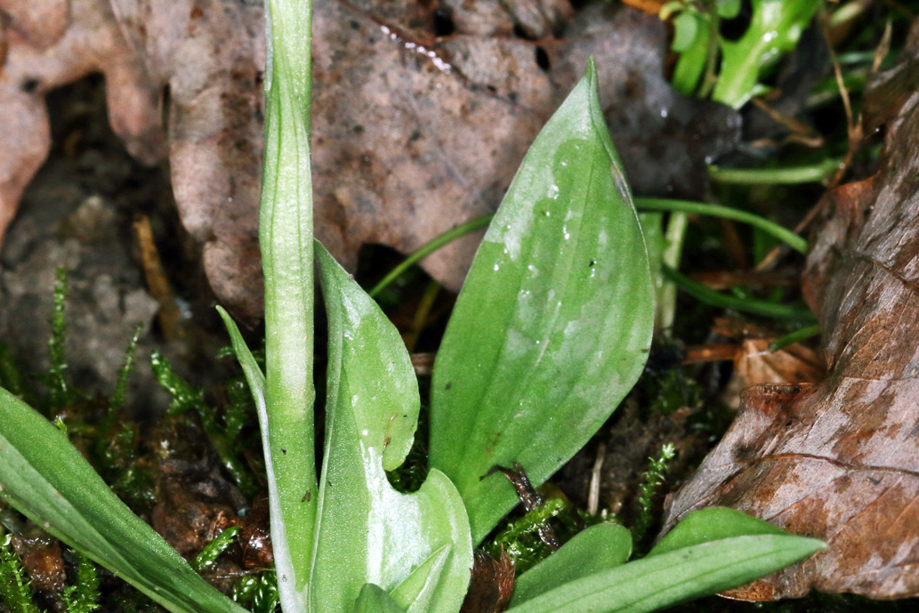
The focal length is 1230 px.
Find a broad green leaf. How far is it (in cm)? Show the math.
Location: (543, 318)
Edges: (475, 538), (592, 64)
Span in pixels = sqrt((592 - 475)^2 + (538 - 64)^2) = 488 px
Physical span: about 3.4 cm
Distance = focal length * physical span / span in pixels = 1230 * 3.4 / 488 = 8.6 cm
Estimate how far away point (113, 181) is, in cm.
11.6
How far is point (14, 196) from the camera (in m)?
0.112
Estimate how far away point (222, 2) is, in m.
0.104
